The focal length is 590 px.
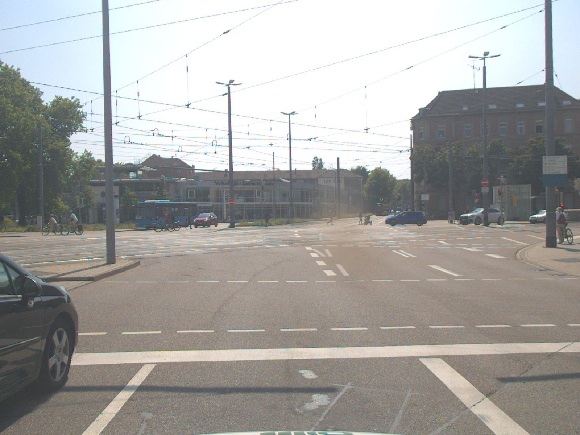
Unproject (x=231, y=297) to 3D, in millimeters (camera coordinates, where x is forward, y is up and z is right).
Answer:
(10820, -1414, -1076)

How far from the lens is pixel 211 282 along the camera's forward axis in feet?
44.3

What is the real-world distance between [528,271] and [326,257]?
686 centimetres

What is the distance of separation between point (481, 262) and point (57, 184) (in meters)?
64.9

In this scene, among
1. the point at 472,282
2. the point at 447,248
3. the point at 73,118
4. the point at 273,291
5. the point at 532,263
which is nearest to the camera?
the point at 273,291

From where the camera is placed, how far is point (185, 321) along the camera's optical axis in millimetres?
8420

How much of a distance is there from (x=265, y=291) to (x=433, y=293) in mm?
3354

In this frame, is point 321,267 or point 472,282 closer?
point 472,282

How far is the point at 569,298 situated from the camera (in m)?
11.1

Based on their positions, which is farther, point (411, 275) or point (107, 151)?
point (107, 151)

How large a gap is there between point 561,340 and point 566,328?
38.0 inches

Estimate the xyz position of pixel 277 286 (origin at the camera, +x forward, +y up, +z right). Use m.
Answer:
(12.78, -1.44, -0.27)

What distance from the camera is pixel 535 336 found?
7.57 metres

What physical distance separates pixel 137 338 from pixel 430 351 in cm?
354

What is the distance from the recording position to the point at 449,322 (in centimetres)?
861

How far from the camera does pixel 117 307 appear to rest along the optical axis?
971 cm

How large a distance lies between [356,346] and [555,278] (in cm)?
983

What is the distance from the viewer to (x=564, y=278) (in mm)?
14710

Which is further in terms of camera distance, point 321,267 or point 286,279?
point 321,267

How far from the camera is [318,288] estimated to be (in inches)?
497

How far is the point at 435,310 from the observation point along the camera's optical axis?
9469 millimetres

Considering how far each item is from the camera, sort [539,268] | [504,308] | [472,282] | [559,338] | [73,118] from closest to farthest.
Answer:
1. [559,338]
2. [504,308]
3. [472,282]
4. [539,268]
5. [73,118]

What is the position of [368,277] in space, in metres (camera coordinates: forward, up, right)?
(14.91, -1.44, 1.99)
